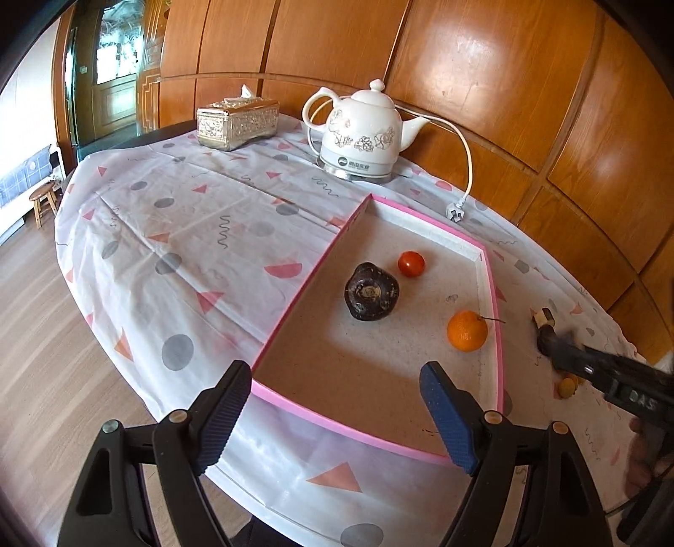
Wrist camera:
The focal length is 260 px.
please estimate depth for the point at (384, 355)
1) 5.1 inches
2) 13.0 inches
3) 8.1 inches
3
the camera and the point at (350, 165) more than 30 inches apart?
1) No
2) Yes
1
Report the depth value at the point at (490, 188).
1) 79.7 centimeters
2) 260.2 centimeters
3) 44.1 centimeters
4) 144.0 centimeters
3
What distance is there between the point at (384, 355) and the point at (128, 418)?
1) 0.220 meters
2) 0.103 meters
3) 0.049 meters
1
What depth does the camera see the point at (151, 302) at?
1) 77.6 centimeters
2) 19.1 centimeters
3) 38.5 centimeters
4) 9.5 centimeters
2
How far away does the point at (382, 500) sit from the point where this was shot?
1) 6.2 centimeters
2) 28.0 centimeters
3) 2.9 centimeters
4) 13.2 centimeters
4
